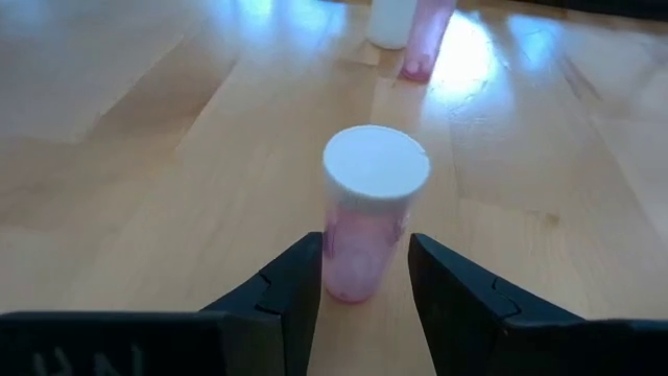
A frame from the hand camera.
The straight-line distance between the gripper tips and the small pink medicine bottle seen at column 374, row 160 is 3.6 cm.
